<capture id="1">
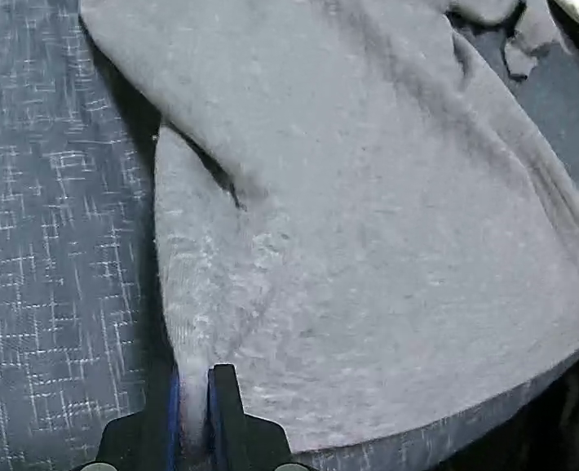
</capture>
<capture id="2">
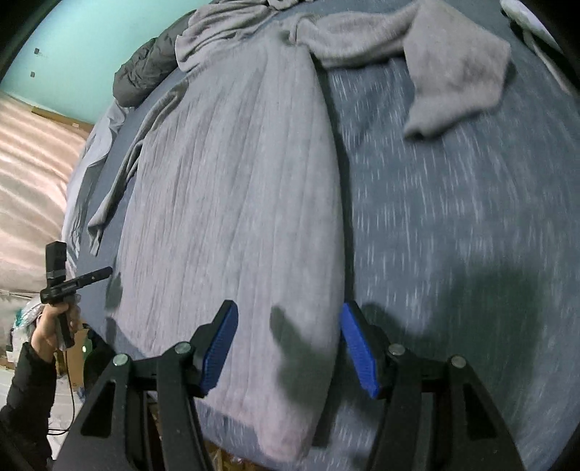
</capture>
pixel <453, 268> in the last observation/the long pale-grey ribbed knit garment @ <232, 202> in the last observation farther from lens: the long pale-grey ribbed knit garment @ <232, 202> in the last observation
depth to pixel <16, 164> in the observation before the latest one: 212 mm
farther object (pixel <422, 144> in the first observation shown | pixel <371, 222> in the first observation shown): pixel <422, 144> in the first observation shown
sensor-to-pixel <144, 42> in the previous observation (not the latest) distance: 263 mm
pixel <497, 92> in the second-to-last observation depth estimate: 428 mm
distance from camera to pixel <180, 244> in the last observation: 254 mm
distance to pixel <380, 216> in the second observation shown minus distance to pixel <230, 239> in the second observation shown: -59 mm
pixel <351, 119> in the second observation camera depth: 174 mm
